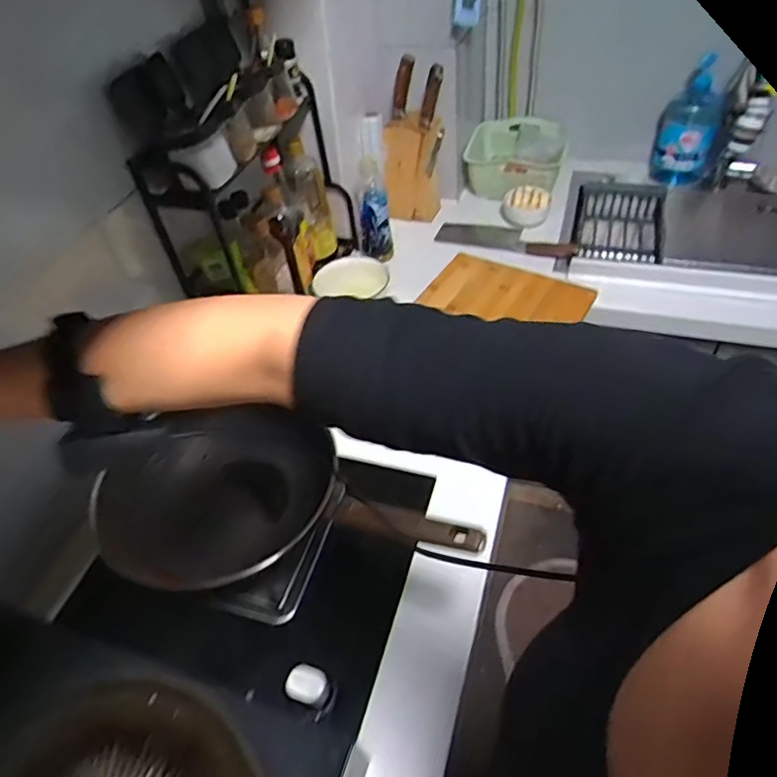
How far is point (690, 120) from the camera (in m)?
1.21
